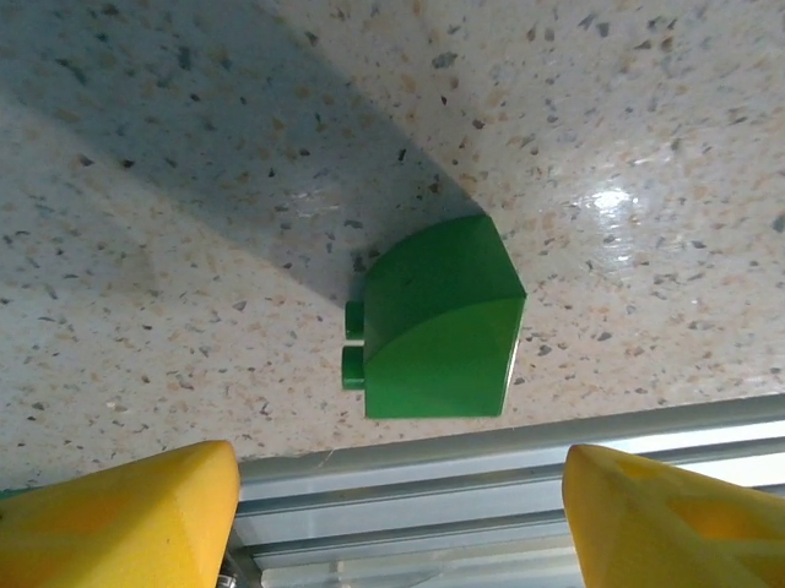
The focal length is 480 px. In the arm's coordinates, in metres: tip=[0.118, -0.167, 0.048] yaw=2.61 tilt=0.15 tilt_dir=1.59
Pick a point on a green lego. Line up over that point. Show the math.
Green lego: pixel (436, 321)
Going straight down, the gripper lands at: (395, 432)
Offset right in the image ≈ 0.008 m
Offset up in the image ≈ 0.028 m
Image right, in the arm's axes = (cos(yaw), sin(yaw)) = (cos(2.61), sin(2.61)) = (-0.862, 0.507)
Image up, in the arm's axes = (-sin(yaw), cos(yaw)) = (-0.507, -0.862)
Move = offset right × image right + offset up × image up = 0.008 × (-0.862, 0.507) + 0.028 × (-0.507, -0.862) = (-0.021, -0.020) m
New position = tip + move = (0.118, -0.167) + (-0.021, -0.020) = (0.097, -0.187) m
Length of the move = √((-0.021)² + (-0.020)²) = 0.029 m
Lined up before moving (within 0.02 m)? 0.029 ≥ 0.02, so no
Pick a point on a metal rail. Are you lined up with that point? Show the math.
Metal rail: pixel (491, 491)
Going straight down, the gripper lands at: (395, 432)
Offset right in the image ≈ 0.034 m
Offset up in the image ≈ -0.070 m
Image right, in the arm's axes = (cos(yaw), sin(yaw)) = (cos(2.61), sin(2.61)) = (-0.862, 0.507)
Image up, in the arm's axes = (-sin(yaw), cos(yaw)) = (-0.507, -0.862)
Move = offset right × image right + offset up × image up = 0.034 × (-0.862, 0.507) + (-0.070) × (-0.507, -0.862) = (0.006, 0.078) m
New position = tip + move = (0.118, -0.167) + (0.006, 0.078) = (0.124, -0.089) m
Length of the move = √(0.006² + 0.078²) = 0.078 m
Lined up (within 0.02 m)? 0.078 ≥ 0.02, so no
